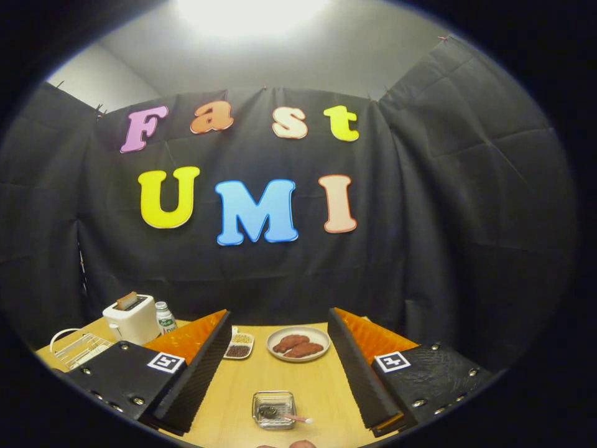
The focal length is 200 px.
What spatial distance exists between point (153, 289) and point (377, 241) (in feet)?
3.547

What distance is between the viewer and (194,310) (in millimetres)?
750

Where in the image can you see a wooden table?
(316, 386)

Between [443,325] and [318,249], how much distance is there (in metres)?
0.739

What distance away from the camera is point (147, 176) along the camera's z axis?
0.725 metres

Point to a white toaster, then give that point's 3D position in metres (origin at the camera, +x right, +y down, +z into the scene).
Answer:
(132, 317), at (-0.468, 0.303, 0.372)

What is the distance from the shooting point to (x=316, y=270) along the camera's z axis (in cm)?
88.4

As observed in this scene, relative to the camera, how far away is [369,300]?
922 mm

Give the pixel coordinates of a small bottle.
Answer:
[165, 316]

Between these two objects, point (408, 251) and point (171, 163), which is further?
point (408, 251)

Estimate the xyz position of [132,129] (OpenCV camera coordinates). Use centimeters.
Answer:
(-87.1, -60.2, 69.2)

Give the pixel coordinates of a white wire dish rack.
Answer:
(81, 348)

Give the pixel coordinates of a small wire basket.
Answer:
[273, 409]

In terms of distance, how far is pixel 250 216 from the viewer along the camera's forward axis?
32.80 inches

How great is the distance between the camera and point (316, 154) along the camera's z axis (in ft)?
3.008

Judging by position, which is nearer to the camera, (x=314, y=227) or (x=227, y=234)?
(x=227, y=234)

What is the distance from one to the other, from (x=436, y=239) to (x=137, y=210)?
4.423ft

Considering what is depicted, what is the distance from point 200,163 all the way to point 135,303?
70.0 centimetres

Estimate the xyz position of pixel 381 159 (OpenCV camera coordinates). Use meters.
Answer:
(0.436, -0.386, 0.954)

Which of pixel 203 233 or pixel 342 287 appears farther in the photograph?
pixel 342 287

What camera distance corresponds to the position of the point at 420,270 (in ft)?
2.632

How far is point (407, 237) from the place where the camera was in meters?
0.901
